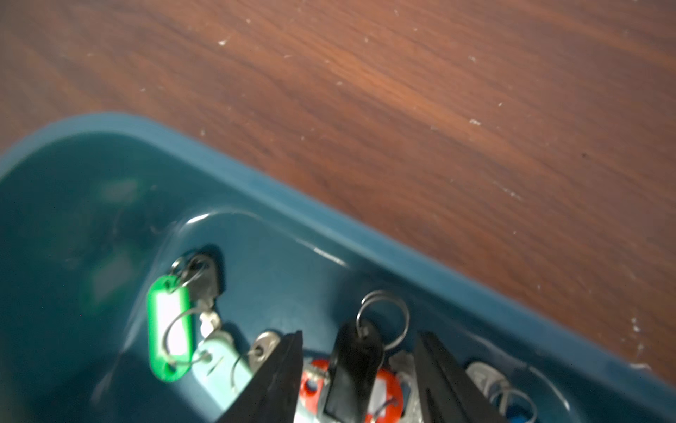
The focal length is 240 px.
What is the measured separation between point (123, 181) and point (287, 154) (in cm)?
7.1

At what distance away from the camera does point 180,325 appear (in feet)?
0.385

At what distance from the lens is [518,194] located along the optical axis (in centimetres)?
12.0

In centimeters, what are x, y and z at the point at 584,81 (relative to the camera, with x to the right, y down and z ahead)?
(12.5, -6.4, 12.5)

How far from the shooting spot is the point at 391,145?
13.0cm

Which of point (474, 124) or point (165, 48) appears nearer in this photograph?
point (474, 124)

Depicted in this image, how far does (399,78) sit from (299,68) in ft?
0.195

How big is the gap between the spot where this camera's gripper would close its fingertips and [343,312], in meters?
0.022

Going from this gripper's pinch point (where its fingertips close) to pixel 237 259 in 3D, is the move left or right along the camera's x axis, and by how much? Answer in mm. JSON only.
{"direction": "left", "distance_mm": 59}

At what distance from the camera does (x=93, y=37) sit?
0.158 metres

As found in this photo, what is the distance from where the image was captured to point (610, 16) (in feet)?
0.420

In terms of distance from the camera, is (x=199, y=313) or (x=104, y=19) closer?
(x=199, y=313)

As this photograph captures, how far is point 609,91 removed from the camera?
4.84 inches

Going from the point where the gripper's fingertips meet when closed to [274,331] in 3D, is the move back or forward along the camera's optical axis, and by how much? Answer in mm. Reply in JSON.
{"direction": "forward", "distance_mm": 23}

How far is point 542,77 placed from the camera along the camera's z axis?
12.7 centimetres

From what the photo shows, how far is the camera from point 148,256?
0.388 ft

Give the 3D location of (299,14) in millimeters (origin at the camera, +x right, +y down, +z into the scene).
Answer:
(-29, -113, 146)

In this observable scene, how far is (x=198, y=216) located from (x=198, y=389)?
3.14 inches

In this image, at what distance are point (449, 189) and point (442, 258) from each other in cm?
3.4

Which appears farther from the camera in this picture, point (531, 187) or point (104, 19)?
point (104, 19)

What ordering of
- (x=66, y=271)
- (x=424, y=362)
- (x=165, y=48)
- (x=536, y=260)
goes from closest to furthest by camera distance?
(x=424, y=362), (x=66, y=271), (x=536, y=260), (x=165, y=48)

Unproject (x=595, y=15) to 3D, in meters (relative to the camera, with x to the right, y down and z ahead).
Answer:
(0.135, -0.100, 0.129)

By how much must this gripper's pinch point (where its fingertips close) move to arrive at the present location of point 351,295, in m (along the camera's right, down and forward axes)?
(0.002, -0.012, 0.022)

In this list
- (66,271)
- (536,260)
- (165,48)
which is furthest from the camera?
(165,48)

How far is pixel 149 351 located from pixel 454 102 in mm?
201

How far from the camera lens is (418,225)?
12.2cm

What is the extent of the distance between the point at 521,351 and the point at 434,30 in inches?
6.29
